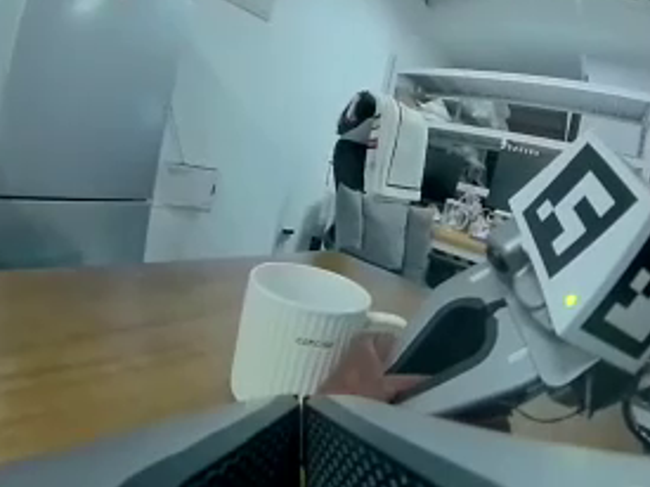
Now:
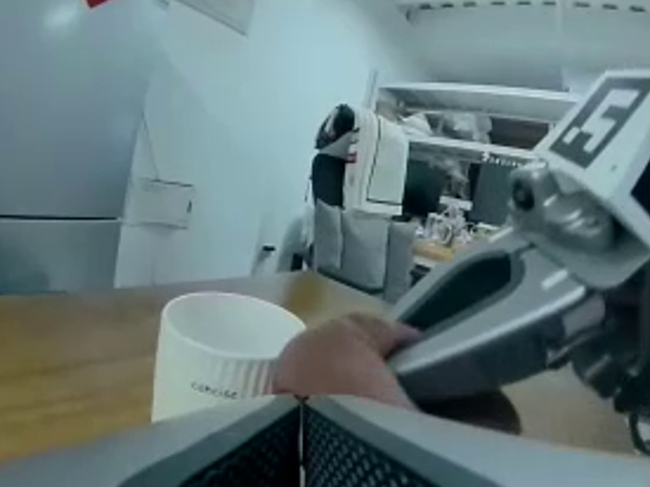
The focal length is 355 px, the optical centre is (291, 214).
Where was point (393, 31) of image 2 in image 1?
[412, 17]
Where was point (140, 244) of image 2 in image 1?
[167, 225]
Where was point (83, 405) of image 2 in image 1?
[157, 357]
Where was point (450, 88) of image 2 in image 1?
[468, 75]
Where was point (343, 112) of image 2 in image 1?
[365, 98]
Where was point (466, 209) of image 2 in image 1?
[483, 195]
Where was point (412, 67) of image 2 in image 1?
[431, 52]
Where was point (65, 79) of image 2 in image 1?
[98, 66]
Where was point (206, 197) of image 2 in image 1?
[229, 180]
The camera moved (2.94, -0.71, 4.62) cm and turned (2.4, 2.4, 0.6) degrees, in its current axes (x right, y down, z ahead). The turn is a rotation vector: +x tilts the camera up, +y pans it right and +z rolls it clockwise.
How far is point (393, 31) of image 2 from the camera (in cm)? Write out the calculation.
In image 1: (412, 17)
Lens distortion: too large to triangulate
Depth ~ 293.7 cm
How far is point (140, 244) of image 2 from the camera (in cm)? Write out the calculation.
In image 1: (167, 225)
Lens distortion: too large to triangulate
Depth ~ 152.9 cm
